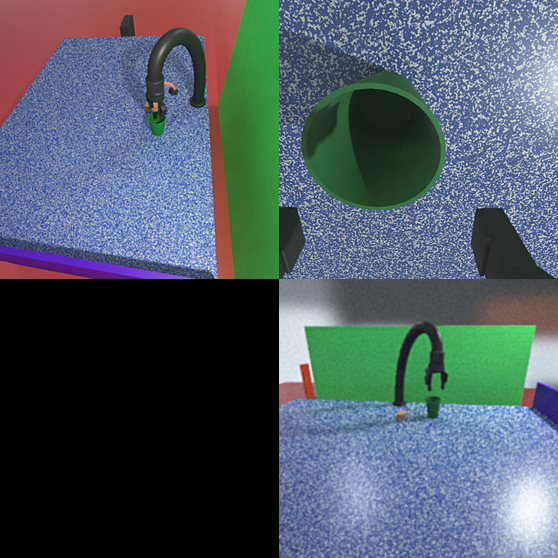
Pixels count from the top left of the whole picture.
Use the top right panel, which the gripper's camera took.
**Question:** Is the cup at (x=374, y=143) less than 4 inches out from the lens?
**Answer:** no

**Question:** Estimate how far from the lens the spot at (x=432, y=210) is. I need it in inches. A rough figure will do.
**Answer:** 12 inches

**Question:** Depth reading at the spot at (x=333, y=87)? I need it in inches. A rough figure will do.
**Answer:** 9 inches

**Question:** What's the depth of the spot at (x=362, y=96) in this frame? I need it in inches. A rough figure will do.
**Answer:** 9 inches

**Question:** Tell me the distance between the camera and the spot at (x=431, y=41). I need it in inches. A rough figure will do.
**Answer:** 9 inches

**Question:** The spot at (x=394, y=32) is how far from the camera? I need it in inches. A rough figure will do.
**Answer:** 8 inches

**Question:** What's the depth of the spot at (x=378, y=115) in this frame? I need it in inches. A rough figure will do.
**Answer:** 9 inches

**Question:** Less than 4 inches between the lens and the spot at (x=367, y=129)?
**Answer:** no

